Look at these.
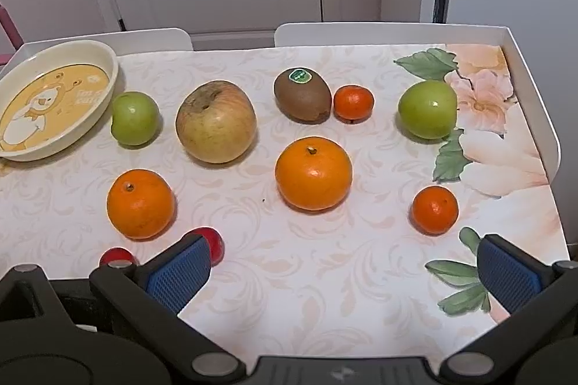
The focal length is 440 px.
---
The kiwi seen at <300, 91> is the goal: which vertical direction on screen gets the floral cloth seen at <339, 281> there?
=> Up.
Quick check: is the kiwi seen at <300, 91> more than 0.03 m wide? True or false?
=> True.
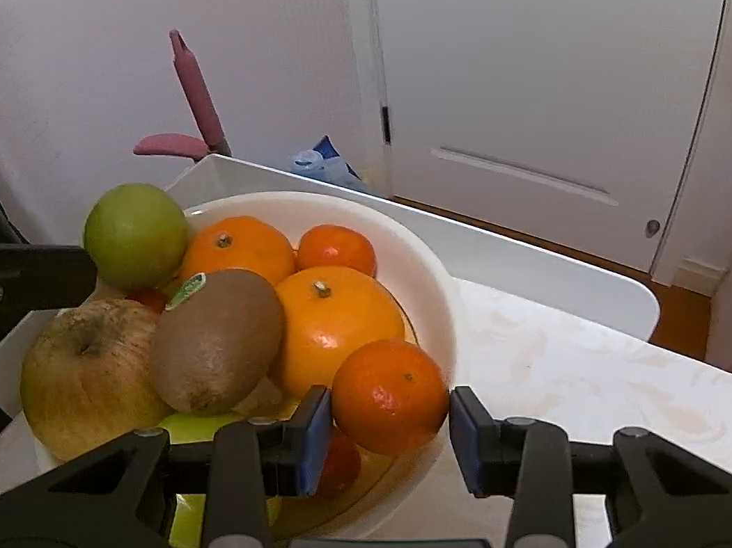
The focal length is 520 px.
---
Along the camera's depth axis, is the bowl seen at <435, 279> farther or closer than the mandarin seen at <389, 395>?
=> Farther.
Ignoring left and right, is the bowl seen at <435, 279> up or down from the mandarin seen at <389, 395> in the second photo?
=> Up.
